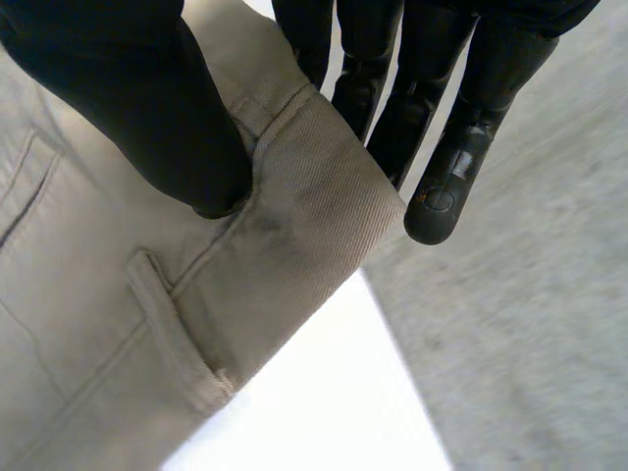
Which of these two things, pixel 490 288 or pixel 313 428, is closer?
pixel 313 428

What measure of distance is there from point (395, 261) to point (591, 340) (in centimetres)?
32.6

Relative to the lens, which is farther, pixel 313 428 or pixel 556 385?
pixel 556 385

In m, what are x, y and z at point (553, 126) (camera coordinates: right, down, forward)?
(0.384, -0.168, 0.604)

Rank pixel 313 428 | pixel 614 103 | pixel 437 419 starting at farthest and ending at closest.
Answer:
pixel 437 419, pixel 614 103, pixel 313 428

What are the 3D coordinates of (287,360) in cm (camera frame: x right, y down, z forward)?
(-2.9, 16.3, 49.0)

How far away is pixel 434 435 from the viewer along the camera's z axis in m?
0.660

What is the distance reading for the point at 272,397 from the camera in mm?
441

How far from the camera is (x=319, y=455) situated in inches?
17.55

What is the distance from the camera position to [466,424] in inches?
25.27

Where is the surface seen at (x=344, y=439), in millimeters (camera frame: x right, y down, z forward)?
(44, 265, 492)

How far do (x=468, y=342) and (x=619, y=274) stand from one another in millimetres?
240

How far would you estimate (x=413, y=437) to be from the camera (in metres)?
0.608

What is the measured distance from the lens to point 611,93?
0.562 meters

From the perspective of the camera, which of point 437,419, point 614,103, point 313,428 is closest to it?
point 313,428

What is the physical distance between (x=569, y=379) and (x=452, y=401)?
18.3 centimetres

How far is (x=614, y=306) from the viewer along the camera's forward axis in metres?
0.538

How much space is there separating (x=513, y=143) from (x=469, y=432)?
0.485 meters

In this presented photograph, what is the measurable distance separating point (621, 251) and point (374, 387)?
15.95 inches

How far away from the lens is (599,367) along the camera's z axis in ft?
1.779

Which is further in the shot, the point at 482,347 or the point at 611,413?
the point at 482,347

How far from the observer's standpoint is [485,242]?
65.1 centimetres

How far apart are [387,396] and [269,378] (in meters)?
0.252
